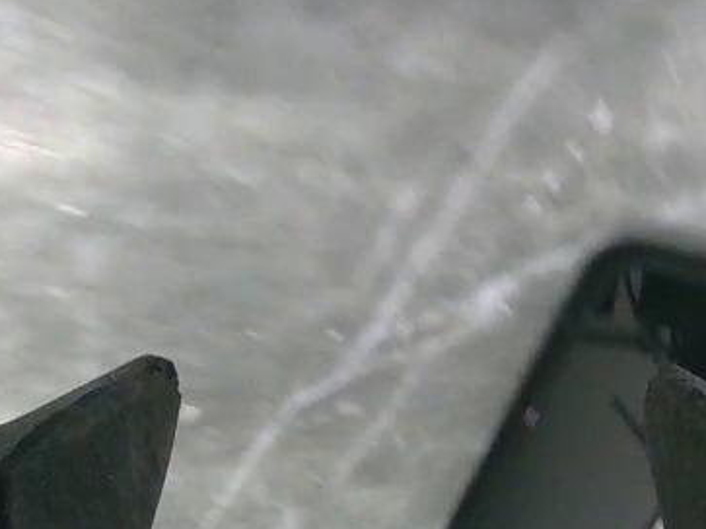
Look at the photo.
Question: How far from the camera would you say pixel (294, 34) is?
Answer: Somewhere near 197mm.

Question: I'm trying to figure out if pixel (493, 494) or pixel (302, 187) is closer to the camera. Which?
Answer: Pixel (302, 187) is the nearer one.

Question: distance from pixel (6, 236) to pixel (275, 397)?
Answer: I get 87mm.

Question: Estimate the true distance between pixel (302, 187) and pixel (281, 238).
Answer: I'd say 16mm.

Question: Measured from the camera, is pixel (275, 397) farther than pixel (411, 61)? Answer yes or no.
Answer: yes

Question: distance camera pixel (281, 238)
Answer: Somewhere near 226mm.

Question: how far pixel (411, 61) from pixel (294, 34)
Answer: Roughly 29mm in a straight line.

